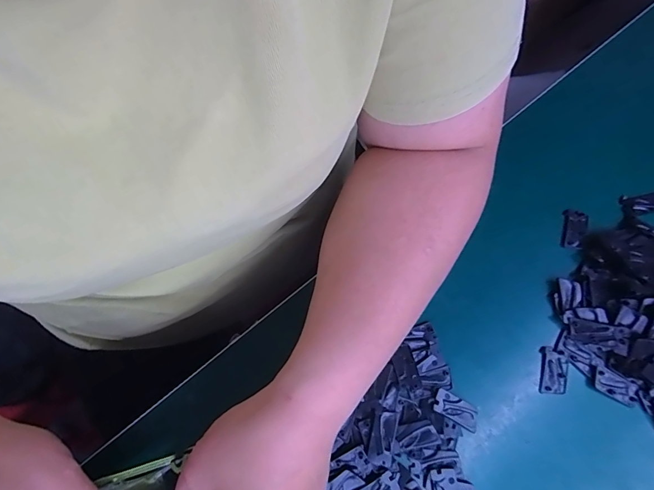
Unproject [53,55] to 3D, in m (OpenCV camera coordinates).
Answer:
(-0.109, -0.075, 0.142)

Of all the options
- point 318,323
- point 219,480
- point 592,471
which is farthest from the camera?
point 592,471

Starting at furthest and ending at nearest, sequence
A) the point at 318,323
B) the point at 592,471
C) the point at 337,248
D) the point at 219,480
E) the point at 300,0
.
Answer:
the point at 592,471, the point at 337,248, the point at 318,323, the point at 219,480, the point at 300,0

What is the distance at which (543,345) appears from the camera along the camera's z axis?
0.990 ft

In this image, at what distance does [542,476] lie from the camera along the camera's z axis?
277mm

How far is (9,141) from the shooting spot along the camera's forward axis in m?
0.156

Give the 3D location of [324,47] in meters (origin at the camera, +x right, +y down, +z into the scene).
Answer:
(-0.002, -0.090, 0.172)

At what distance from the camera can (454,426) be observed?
0.909ft

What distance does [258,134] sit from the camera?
0.186 m

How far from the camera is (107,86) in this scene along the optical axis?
157 mm

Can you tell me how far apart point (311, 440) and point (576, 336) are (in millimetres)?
220

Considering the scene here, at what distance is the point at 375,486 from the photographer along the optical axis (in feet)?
0.834

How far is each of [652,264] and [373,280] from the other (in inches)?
9.29

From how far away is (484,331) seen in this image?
0.988ft

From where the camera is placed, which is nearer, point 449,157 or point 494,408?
point 449,157

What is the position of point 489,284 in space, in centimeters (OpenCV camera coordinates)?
(13.1, 3.2, 32.1)

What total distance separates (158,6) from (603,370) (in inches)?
14.04

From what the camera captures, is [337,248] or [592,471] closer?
[337,248]

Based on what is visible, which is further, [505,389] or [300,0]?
[505,389]

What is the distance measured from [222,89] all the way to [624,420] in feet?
1.139

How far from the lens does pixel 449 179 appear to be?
0.247 metres

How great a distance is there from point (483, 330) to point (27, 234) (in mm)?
303

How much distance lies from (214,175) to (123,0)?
0.264 feet
